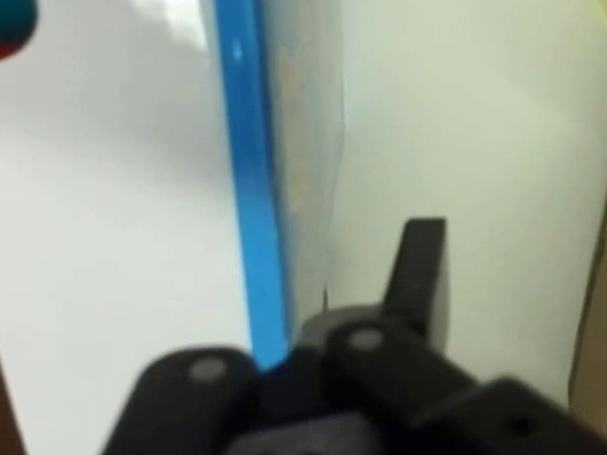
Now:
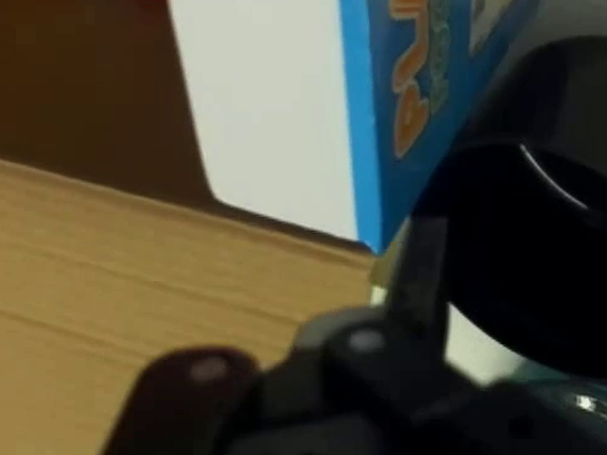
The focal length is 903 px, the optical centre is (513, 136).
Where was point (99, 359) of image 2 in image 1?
out of view
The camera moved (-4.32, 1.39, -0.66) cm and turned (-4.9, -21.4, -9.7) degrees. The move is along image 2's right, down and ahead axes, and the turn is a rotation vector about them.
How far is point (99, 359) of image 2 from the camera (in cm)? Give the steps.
Match in image 1: out of view, so can't triangulate
Depth ≈ 24.5 cm
